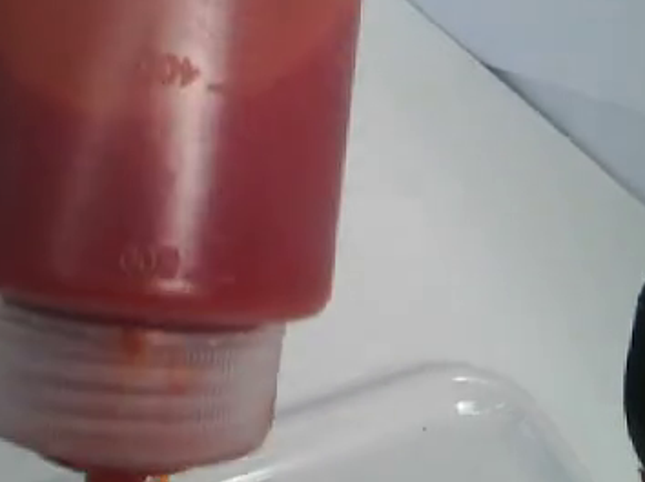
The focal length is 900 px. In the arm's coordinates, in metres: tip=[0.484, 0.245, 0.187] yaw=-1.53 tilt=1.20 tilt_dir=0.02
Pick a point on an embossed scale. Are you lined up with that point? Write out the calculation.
Embossed scale: at (166, 70)
Going straight down, the gripper lands at: (259, 384)
Gap right in the picture ≈ -0.013 m
Gap up in the picture ≈ 0.023 m
Picture right, in the arm's axes = (cos(yaw), sin(yaw)) = (cos(-1.53), sin(-1.53)) = (0.041, -0.999)
Picture up, in the arm's axes = (-sin(yaw), cos(yaw)) = (0.999, 0.041)
Move = gap right × picture right + gap up × picture up = -0.013 × (0.041, -0.999) + 0.023 × (0.999, 0.041) = (0.022, 0.014) m
Target = tip + move = (0.484, 0.245) + (0.022, 0.014) = (0.506, 0.259) m
Distance to move = √(0.022² + 0.014²) = 0.026 m
Lined up (within 0.02 m)? 0.026 ≥ 0.02, so no
